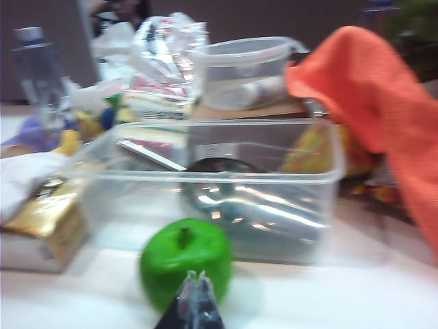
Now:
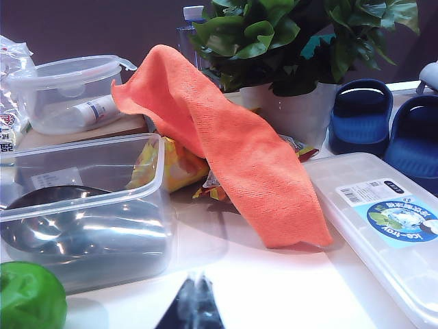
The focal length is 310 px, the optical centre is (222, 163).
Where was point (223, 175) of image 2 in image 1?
[406, 176]
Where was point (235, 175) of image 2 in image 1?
[421, 179]
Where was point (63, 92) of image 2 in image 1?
[239, 70]
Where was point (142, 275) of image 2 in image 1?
[293, 260]
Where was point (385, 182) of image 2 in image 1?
out of view
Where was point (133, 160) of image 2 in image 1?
[287, 144]
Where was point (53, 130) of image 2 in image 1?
[220, 105]
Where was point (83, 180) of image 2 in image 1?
[239, 156]
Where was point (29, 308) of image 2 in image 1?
[211, 264]
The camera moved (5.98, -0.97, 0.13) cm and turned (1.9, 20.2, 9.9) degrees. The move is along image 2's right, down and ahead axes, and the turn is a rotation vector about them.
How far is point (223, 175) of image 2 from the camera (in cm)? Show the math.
Match in image 1: (406, 176)
Lens distortion: small
With the camera's turn undone = (406, 176) rotated by (-1.9, -20.2, -9.9) degrees = (280, 165)
Parallax in x = 280 - 223 = 57 px
Pixels from centre = 280 - 222 = 58 px
Depth = (focal length * move right - pixels from centre * move ahead) / parallax = (310 * 5.98 - 58 * 0.13) / 57 = (1853.8 - 7.54) / 57 = 1846.26 / 57 = 32.4 cm
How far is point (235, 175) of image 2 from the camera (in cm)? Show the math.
Match in image 1: (421, 179)
Lens distortion: small
With the camera's turn undone = (421, 179) rotated by (-1.9, -20.2, -9.9) degrees = (292, 165)
Parallax in x = 292 - 235 = 57 px
Pixels from centre = 292 - 222 = 70 px
Depth = (focal length * move right - pixels from centre * move ahead) / parallax = (310 * 5.98 - 70 * 0.13) / 57 = (1853.8 - 9.1) / 57 = 1844.7 / 57 = 32.4 cm
